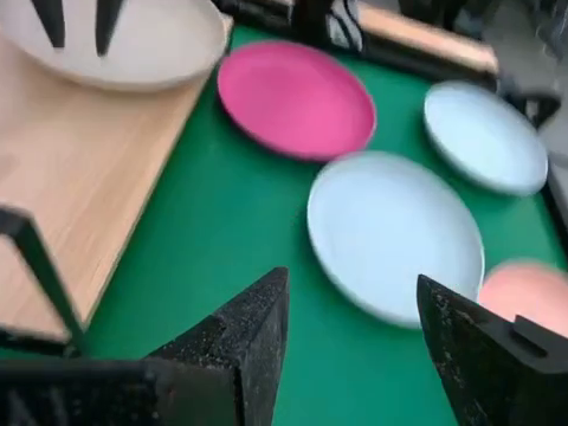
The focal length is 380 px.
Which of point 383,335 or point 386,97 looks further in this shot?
point 386,97

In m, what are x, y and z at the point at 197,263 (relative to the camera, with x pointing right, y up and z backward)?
(-0.074, -0.043, -0.331)

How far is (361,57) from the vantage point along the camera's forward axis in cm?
56.1

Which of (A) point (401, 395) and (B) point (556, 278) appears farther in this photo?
(B) point (556, 278)

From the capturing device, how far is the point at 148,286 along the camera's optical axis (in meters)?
0.310

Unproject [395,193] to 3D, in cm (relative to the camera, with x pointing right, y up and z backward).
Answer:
(12.4, 2.2, -41.5)

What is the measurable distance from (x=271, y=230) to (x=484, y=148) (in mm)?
339

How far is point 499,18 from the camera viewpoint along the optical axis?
2880 mm

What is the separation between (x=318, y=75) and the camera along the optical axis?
1.636 ft

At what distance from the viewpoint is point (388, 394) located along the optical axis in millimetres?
304

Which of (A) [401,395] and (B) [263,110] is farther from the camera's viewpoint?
(B) [263,110]

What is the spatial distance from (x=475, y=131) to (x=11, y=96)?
535 mm

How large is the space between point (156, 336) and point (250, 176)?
0.583 ft

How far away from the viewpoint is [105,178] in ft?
1.018

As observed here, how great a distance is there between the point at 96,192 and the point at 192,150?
4.67 inches

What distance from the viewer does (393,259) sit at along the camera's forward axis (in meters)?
0.371

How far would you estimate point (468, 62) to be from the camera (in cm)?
63.2
